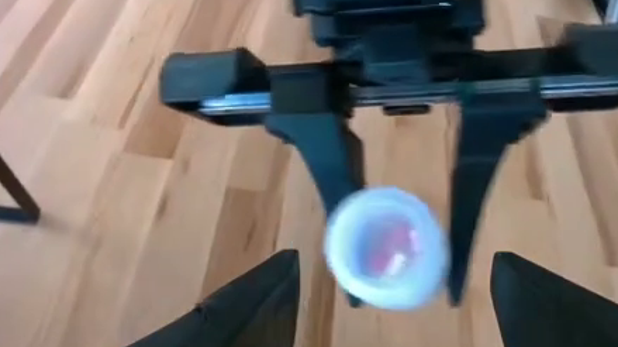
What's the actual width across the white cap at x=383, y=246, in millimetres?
36
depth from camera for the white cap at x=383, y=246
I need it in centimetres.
13.3
